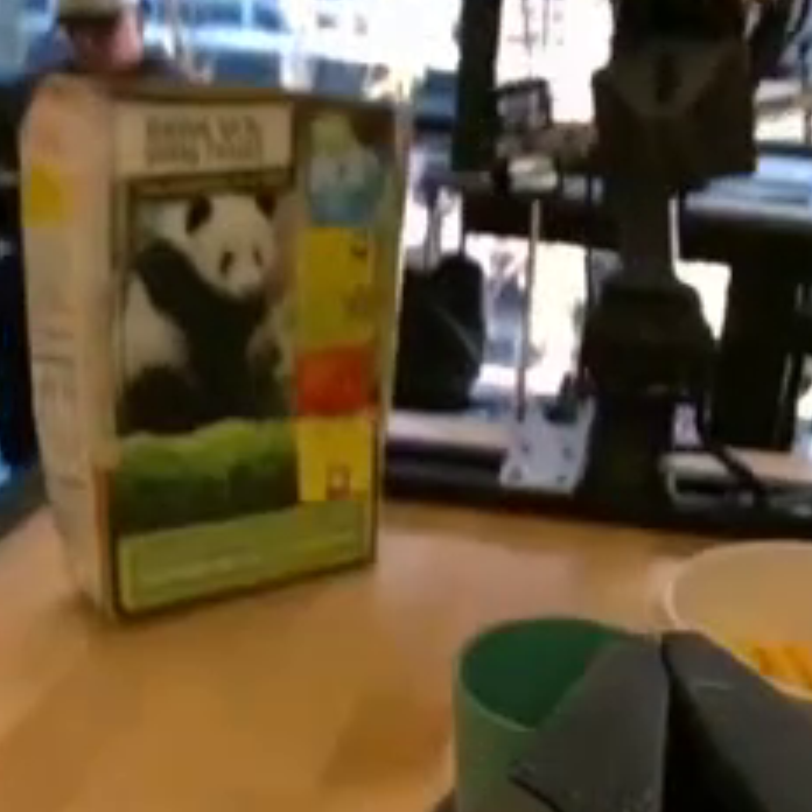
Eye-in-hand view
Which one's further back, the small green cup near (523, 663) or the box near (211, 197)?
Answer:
the box
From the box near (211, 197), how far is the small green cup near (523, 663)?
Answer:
around 28.8cm
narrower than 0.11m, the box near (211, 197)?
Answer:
nope
